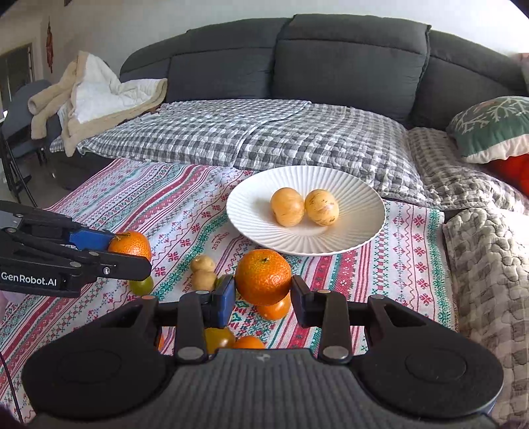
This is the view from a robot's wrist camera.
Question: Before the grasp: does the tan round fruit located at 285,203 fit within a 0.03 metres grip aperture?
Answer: No.

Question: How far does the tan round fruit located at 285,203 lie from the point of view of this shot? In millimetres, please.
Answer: Around 309 millimetres.

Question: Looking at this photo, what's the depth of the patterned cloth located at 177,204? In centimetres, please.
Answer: Around 39 centimetres.

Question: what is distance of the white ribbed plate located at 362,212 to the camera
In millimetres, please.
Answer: Around 312 millimetres.

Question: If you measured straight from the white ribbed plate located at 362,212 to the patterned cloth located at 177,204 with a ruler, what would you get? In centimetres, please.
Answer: Around 29 centimetres.

